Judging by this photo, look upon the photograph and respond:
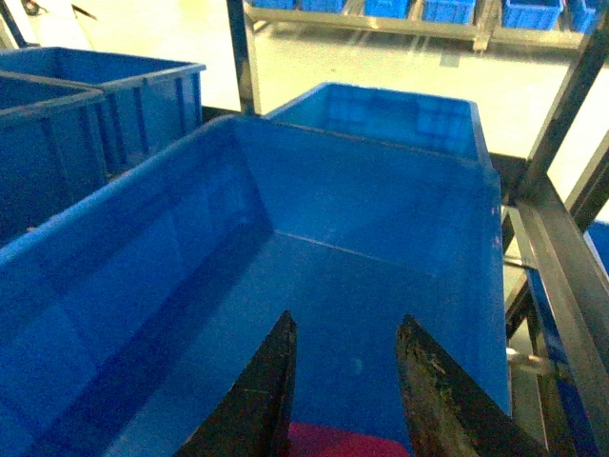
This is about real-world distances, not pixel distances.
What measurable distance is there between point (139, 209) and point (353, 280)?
10.43 inches

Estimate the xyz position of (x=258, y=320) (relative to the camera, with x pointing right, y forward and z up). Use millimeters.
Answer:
(-58, 429, -92)

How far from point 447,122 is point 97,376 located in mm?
774

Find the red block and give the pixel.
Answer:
(333,442)

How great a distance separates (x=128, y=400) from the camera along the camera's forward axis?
1.131 ft

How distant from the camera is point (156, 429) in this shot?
327 mm

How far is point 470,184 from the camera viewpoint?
41.5 cm

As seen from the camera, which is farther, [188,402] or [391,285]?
[391,285]

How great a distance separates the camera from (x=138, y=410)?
1.109 feet

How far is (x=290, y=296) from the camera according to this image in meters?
0.46

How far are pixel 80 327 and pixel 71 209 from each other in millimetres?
101

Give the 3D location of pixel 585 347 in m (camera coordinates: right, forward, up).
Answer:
(0.339, 0.465, -0.134)

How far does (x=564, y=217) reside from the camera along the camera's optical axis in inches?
25.72

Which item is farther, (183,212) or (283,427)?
(183,212)

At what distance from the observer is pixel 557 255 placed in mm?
611

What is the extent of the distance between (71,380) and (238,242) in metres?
0.26

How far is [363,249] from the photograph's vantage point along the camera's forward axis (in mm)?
522

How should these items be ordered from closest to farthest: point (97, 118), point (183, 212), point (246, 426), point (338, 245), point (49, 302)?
point (246, 426), point (49, 302), point (183, 212), point (338, 245), point (97, 118)
